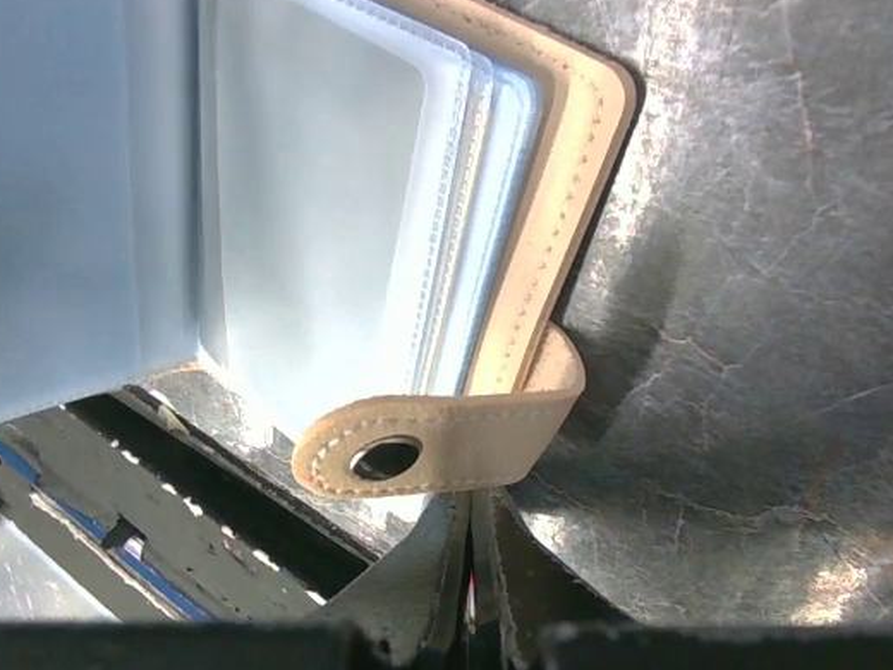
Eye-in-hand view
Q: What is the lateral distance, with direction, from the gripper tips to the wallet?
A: 69 millimeters left.
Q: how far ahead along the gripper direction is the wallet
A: 38 millimeters.
